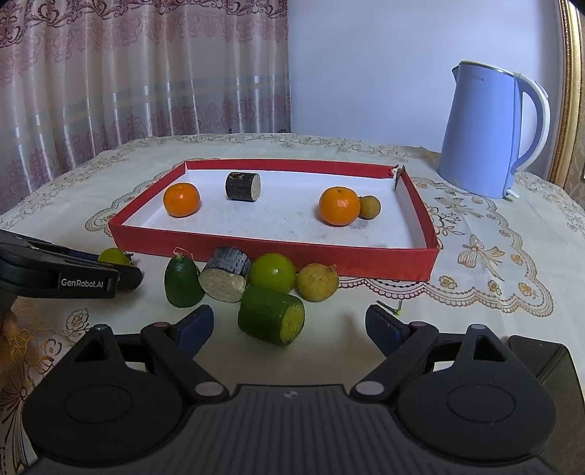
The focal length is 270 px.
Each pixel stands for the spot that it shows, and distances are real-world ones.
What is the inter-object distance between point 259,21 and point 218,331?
4.419 feet

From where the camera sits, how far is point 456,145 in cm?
38.3

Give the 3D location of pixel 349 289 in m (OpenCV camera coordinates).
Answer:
(0.046, 0.036, 0.210)

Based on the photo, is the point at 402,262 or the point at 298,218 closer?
the point at 402,262

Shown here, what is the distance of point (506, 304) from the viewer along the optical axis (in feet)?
0.598

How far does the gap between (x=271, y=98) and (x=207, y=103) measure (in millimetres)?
392

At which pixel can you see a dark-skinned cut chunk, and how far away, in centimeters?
(227,274), 18.3 centimeters

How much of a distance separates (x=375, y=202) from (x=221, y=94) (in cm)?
101.9

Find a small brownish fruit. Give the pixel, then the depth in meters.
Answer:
(369, 207), 0.281 meters

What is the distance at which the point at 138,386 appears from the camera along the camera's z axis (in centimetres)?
5.1

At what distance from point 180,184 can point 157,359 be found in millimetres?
266

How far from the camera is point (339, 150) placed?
1.713 ft

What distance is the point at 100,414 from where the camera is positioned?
0.039 metres

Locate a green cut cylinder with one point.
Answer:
[271,315]

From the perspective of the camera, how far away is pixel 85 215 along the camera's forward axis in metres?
0.326

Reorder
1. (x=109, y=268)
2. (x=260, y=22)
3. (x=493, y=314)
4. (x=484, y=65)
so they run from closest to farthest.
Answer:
(x=109, y=268) < (x=493, y=314) < (x=484, y=65) < (x=260, y=22)

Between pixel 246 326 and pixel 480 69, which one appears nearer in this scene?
pixel 246 326

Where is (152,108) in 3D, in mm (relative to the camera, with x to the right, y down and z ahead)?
(-521, -508, 842)

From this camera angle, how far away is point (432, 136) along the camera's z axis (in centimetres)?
95.5

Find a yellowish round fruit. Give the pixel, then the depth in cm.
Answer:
[317,282], 18.8 cm

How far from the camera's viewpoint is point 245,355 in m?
0.160
